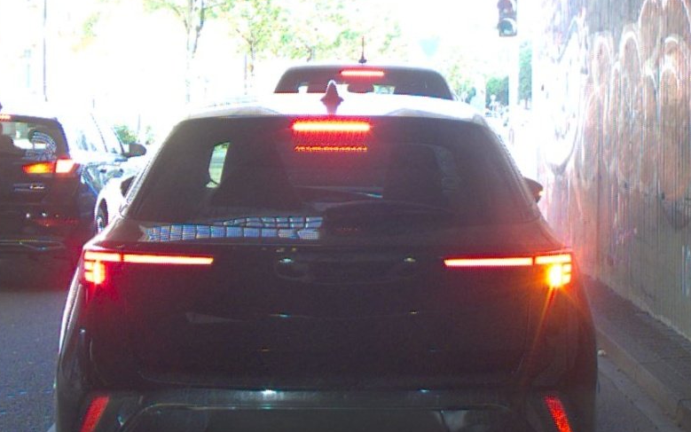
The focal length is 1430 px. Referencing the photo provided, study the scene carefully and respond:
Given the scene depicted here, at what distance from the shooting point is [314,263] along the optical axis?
4362 mm

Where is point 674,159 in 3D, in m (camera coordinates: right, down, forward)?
(2.18, -0.36, 9.41)

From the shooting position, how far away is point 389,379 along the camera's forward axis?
440cm

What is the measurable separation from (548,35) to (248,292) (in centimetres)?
1094

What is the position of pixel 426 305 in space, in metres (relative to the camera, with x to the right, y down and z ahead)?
(0.24, 0.26, 4.34)

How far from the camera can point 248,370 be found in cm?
431

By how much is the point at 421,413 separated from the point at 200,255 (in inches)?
31.8

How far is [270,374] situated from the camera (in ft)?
14.1

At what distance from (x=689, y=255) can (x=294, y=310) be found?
5.27 meters

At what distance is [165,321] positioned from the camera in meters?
4.39

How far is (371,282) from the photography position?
4.32m

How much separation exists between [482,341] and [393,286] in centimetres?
31

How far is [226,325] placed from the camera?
428 centimetres

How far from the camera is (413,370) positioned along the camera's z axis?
171 inches

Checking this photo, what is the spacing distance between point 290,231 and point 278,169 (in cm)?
38

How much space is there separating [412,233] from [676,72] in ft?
17.8

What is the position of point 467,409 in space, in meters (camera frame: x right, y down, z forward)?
(0.36, 0.54, 4.25)

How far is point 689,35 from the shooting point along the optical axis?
896 cm
